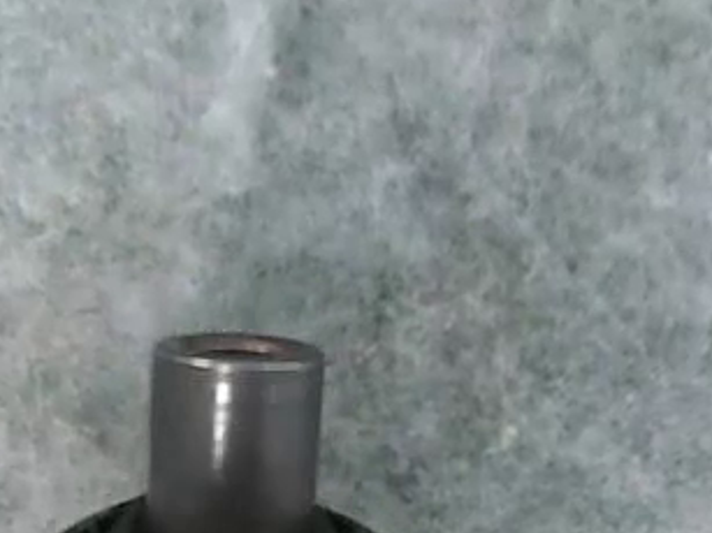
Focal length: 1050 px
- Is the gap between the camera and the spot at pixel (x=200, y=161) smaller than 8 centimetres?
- No.
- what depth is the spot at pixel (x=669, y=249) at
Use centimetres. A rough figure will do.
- I'd estimate 14 centimetres.
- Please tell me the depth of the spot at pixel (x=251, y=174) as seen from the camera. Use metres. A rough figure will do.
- The depth is 0.13 metres.
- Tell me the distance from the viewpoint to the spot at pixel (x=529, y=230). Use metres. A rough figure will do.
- It's roughly 0.14 metres from the lens.
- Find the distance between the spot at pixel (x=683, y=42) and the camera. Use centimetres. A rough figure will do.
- Maybe 15 centimetres.
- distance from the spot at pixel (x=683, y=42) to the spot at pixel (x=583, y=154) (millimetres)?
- Roughly 20 millimetres.
